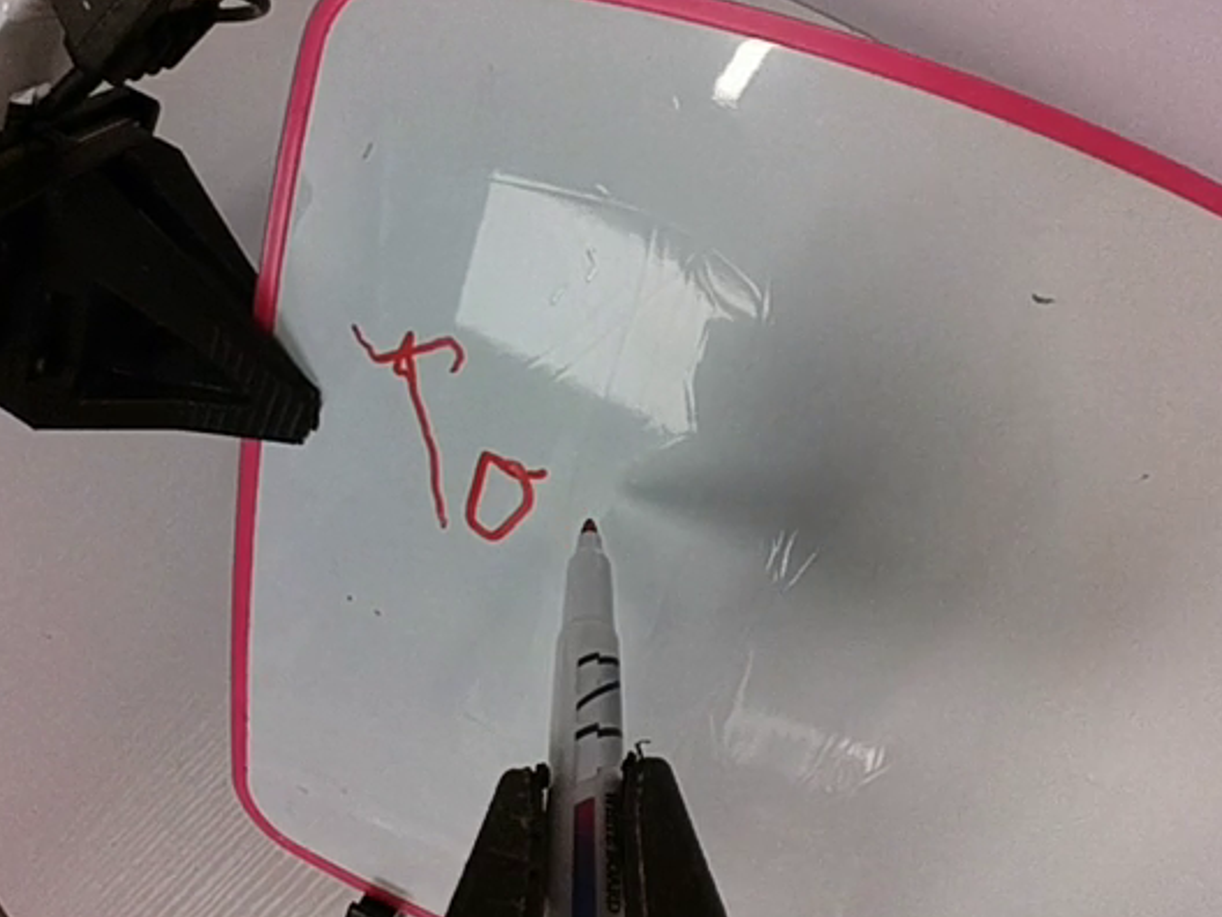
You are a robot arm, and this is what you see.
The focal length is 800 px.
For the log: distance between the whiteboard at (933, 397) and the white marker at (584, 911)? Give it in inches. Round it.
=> 5 in
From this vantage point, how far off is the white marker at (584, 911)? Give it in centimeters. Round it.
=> 7 cm
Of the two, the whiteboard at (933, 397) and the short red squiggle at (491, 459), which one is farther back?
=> the short red squiggle
